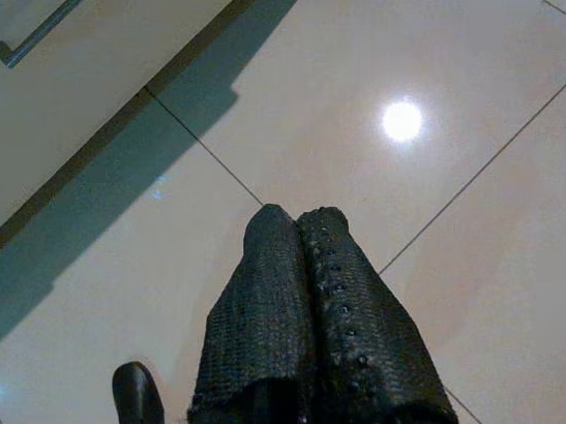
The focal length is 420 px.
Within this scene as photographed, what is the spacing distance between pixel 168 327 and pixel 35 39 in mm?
445

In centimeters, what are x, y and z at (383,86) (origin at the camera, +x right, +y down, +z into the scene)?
(16.9, -21.2, 70.4)

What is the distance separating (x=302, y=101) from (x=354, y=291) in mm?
674

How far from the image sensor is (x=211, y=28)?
2.449 ft

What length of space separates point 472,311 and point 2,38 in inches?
27.36

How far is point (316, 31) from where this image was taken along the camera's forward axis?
73.1 cm

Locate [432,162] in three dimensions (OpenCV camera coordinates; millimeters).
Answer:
(240, -79, 678)

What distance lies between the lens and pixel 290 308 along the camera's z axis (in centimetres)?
6.1

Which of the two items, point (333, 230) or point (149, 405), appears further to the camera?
point (149, 405)

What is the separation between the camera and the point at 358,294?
65 mm

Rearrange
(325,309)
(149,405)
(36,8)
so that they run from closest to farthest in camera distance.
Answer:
(325,309)
(36,8)
(149,405)

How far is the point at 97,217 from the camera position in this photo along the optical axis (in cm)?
72.0

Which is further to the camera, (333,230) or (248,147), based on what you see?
(248,147)

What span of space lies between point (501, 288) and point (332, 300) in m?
0.666

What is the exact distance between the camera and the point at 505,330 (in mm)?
627

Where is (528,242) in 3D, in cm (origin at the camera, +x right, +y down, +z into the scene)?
(37.2, 4.6, 64.6)

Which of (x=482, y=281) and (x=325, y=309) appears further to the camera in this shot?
(x=482, y=281)

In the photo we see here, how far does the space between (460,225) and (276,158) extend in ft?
1.017

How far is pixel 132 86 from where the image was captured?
628 mm

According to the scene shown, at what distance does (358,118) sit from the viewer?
69.6cm

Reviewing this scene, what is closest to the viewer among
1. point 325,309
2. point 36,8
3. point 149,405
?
point 325,309

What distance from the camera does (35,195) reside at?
2.422 feet

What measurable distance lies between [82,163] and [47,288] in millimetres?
223
